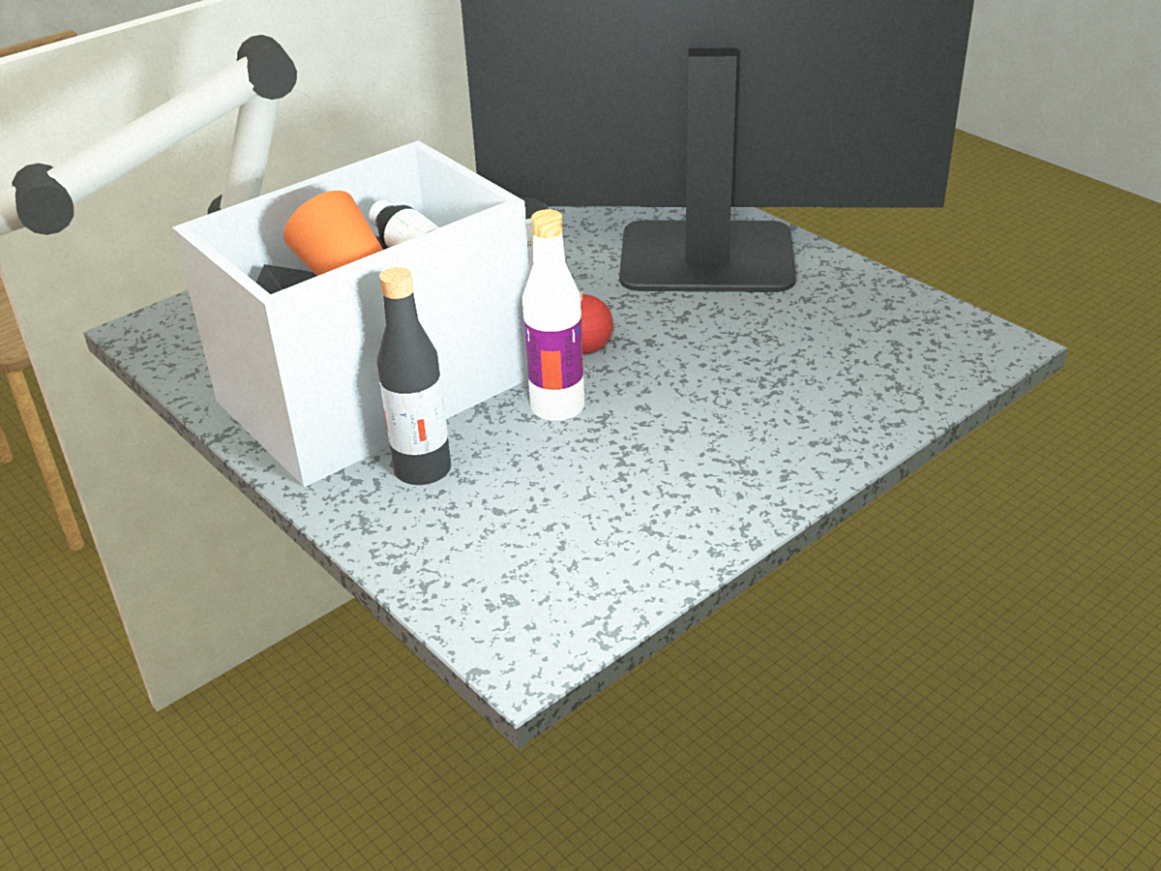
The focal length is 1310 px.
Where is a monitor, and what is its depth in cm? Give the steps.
Location: (715, 118)
Opposite edges: (474, 146), (952, 146)
Apparent span = 952 - 474 = 478 px
Physical span ≈ 57.7 cm
Depth = focal length * physical span / apparent span = 1310 * 57.7 / 478 = 158.1 cm
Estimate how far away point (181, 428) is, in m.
1.46
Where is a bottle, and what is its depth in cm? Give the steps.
Location: (552, 325)
Opposite edges: (523, 316), (579, 313)
Apparent span = sqrt((579 - 523)^2 + (316 - 313)^2) = 56 px
Physical span ≈ 5.8 cm
Depth = focal length * physical span / apparent span = 1310 * 5.8 / 56 = 135.7 cm
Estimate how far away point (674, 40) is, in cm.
151.1
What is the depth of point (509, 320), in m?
1.42
